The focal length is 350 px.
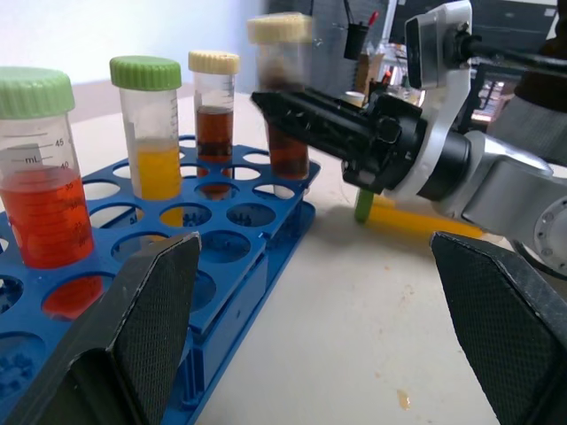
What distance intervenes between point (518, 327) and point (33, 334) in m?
0.14

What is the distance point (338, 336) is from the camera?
0.612 feet

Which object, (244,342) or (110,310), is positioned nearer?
(110,310)

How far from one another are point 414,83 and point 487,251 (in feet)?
0.52

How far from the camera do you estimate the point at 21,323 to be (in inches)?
4.76

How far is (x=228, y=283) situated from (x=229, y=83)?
0.16m

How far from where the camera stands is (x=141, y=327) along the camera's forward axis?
0.06 metres

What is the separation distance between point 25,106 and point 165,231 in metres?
0.08

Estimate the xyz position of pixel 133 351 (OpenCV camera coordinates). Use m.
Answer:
(-0.026, 0.024, 0.061)

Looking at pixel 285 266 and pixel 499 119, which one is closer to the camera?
pixel 285 266

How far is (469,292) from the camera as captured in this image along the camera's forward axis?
0.08 meters

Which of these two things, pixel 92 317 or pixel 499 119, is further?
pixel 499 119

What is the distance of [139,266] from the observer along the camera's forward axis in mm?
71

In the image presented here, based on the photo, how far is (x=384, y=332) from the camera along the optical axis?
19.1 centimetres

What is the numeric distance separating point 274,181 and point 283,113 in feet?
0.18

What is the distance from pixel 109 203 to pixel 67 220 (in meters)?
0.06

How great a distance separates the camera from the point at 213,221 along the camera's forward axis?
19.2 centimetres

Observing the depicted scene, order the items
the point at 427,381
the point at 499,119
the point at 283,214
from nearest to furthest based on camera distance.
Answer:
the point at 427,381, the point at 283,214, the point at 499,119

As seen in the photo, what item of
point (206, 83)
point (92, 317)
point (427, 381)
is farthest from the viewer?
point (206, 83)

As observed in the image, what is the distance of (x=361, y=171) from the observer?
22.0cm

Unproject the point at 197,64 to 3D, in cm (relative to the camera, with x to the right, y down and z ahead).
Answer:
(-5.7, -10.0, 23.3)

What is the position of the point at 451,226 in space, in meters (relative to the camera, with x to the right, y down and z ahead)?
(0.135, 0.011, 0.280)

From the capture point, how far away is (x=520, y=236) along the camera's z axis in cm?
22.7
